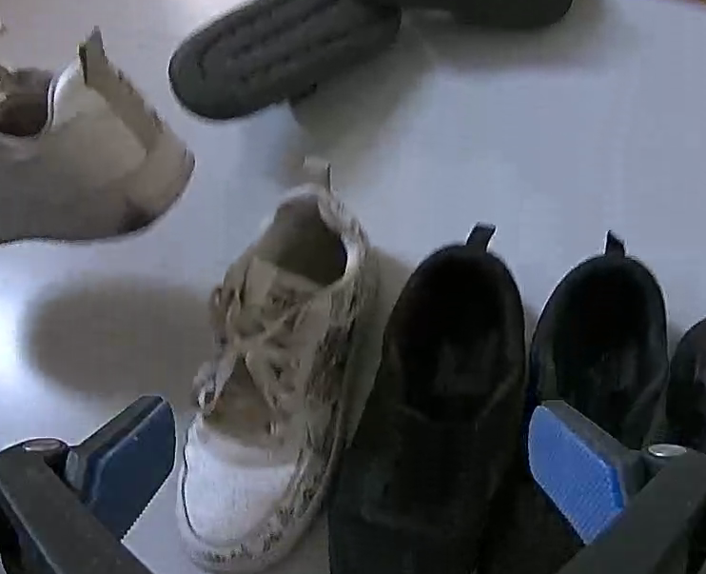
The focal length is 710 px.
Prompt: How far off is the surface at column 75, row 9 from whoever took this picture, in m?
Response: 0.803m

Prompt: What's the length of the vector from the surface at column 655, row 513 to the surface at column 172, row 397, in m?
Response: 0.522m

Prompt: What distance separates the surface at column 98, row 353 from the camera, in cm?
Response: 58.2cm

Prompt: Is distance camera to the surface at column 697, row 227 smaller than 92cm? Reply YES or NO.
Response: YES

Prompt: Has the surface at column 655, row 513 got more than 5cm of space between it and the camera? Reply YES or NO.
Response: YES

